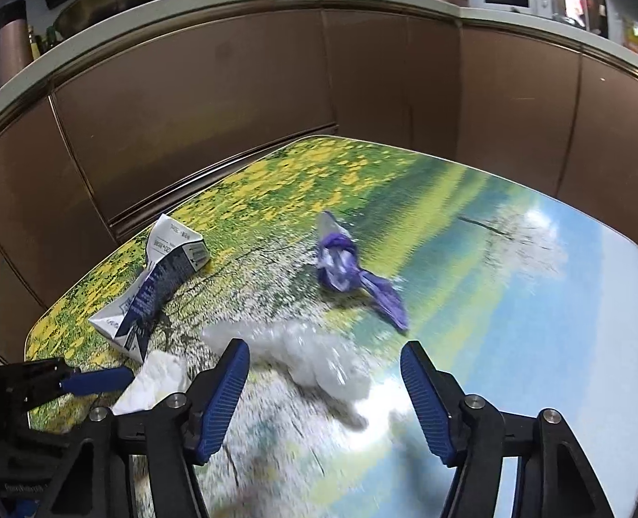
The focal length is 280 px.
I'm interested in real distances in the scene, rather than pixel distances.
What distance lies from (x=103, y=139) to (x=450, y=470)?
24.30 inches

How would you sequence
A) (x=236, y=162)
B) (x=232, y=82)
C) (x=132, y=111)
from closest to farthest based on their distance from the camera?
(x=132, y=111) → (x=232, y=82) → (x=236, y=162)

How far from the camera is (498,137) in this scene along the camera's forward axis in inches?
31.96

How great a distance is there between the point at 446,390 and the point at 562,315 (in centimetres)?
16.6

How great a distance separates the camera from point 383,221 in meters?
0.269

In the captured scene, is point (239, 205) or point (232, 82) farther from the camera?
point (232, 82)

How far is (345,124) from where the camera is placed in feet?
2.185

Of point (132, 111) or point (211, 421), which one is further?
point (132, 111)

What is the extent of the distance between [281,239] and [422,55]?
2.651 feet

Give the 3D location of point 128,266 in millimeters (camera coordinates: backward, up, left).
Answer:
(-284, -6, 228)

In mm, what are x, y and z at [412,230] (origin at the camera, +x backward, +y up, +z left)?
(-254, 27, -87)

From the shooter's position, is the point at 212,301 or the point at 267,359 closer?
the point at 267,359

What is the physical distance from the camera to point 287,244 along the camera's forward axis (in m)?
0.264

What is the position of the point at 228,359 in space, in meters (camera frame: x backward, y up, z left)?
(-0.100, -0.038, 0.035)

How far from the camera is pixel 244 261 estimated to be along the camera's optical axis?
0.838ft

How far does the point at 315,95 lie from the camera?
0.576 m

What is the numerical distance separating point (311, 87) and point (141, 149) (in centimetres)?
38.3

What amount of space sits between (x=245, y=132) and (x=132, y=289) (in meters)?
0.444

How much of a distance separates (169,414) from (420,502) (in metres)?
0.126

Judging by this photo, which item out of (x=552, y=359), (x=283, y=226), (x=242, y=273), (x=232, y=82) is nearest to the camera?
(x=552, y=359)

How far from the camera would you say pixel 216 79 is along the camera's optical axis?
43.8cm

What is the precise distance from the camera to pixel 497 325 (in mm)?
166

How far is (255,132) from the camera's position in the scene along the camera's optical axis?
1.796ft
